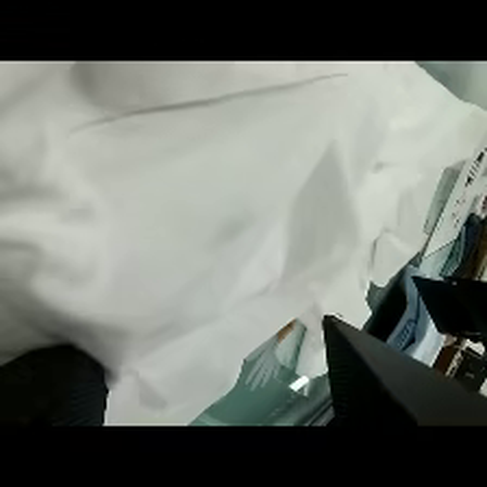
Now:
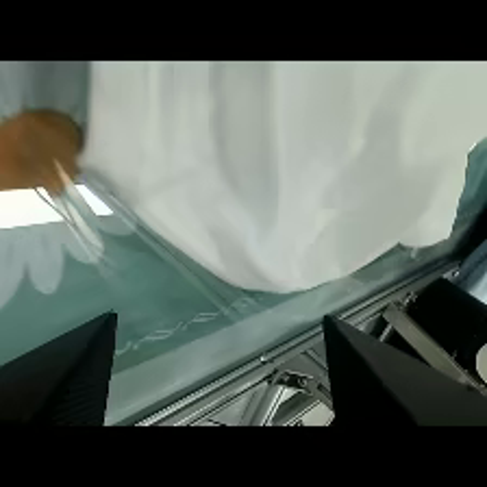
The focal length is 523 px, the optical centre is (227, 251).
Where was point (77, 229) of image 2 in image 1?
out of view
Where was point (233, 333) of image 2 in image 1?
out of view
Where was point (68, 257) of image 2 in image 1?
out of view
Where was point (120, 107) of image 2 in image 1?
out of view
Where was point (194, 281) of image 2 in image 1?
out of view
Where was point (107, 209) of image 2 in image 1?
out of view
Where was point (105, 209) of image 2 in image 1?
out of view
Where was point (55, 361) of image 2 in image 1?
on the gripper
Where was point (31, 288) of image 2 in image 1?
out of view
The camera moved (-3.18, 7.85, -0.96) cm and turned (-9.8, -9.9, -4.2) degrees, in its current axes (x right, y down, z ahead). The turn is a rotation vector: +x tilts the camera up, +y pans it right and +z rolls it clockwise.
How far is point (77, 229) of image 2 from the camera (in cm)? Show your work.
In image 1: out of view, so can't triangulate
Depth ≈ 20.5 cm
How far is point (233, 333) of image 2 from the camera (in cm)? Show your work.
In image 1: out of view, so can't triangulate
Depth ≈ 36.2 cm
